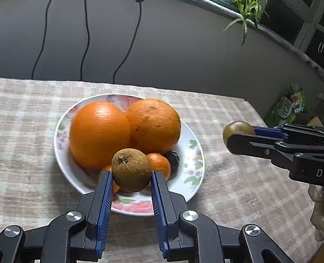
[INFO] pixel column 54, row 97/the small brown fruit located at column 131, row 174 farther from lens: pixel column 54, row 97
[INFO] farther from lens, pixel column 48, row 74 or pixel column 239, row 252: pixel column 48, row 74
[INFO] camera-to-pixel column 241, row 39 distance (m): 0.53
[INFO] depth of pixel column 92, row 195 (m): 0.09
